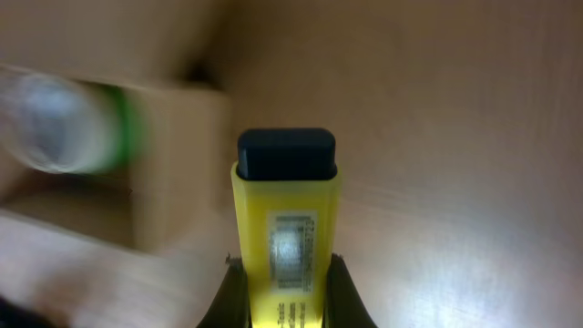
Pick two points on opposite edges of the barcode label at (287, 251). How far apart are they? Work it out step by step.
Real size: about 1.1 cm
Edges: (270, 251), (313, 251)
Size in the image = 313 - 270 = 43 px
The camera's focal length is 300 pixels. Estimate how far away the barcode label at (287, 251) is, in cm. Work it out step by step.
Distance from the camera = focal length * real size / size in the image = 300 * 1.1 / 43 = 7.7 cm
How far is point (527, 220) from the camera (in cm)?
24.7
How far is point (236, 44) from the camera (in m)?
0.278
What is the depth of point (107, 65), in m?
0.216
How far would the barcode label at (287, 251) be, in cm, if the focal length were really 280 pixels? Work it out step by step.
Distance from the camera = focal length * real size / size in the image = 280 * 1.1 / 43 = 7.2 cm
